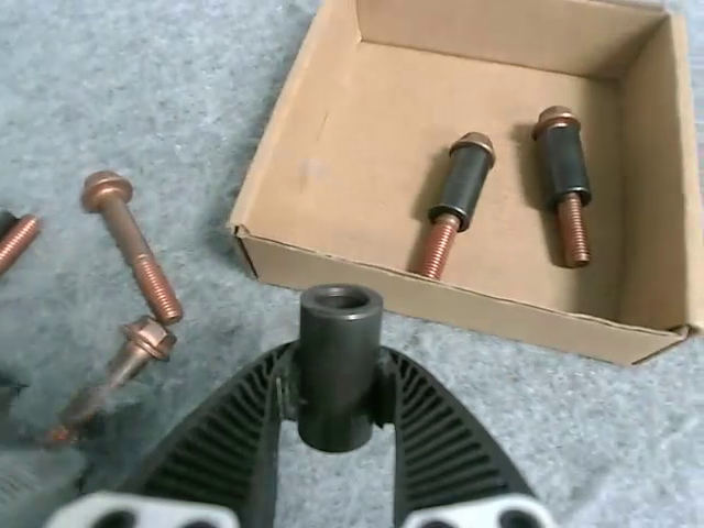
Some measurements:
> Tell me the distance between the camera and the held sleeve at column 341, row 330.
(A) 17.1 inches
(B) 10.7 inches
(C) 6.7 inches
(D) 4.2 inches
D
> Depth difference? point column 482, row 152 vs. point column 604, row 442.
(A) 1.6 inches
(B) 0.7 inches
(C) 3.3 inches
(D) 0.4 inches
A
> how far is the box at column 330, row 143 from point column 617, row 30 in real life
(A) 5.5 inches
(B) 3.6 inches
A
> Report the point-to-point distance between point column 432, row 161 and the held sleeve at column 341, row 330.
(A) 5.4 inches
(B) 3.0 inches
A
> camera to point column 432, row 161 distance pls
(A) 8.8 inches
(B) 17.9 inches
A
